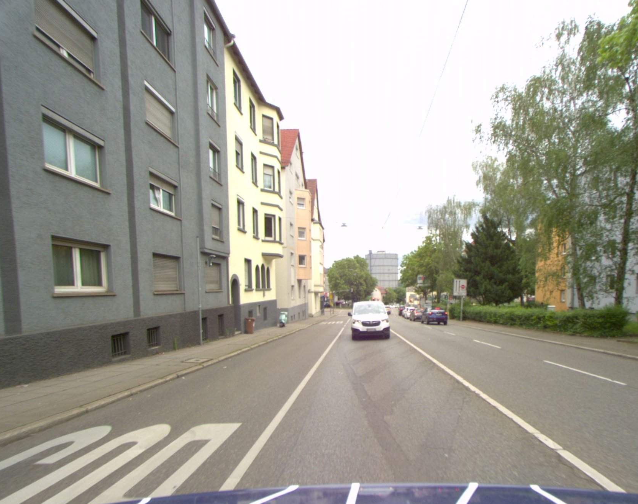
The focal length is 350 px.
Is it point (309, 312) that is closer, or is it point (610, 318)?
point (610, 318)

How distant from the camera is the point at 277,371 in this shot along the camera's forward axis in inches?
357

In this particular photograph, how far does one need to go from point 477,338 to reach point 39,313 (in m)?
15.6

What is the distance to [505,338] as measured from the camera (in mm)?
15773

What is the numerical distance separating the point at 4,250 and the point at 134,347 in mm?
4143

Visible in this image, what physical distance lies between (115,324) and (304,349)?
6.59 metres

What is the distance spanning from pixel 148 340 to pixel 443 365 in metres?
9.09

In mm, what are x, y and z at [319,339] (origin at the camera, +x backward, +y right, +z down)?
(-17766, 78, 4534)

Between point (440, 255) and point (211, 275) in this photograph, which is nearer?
point (211, 275)

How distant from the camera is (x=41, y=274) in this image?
7.85m

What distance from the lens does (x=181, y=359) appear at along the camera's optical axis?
1105 cm

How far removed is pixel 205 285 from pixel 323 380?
922 cm

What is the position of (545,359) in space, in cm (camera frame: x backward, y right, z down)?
(-941, 679, 316)

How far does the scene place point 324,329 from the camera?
2512 cm

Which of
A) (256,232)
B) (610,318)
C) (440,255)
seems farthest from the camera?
(440,255)

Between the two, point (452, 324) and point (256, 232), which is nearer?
point (256, 232)

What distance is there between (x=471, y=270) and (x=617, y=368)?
28.2m

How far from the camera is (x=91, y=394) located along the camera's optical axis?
681 centimetres

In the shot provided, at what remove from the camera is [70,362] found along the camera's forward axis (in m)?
8.10

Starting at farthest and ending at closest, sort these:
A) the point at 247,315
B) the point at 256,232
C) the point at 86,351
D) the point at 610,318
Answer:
the point at 256,232 → the point at 247,315 → the point at 610,318 → the point at 86,351

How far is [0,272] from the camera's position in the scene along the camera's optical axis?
23.1ft

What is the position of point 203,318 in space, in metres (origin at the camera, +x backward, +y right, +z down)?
(-14.68, -4.67, 2.76)

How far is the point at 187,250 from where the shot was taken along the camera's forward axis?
13.9 meters
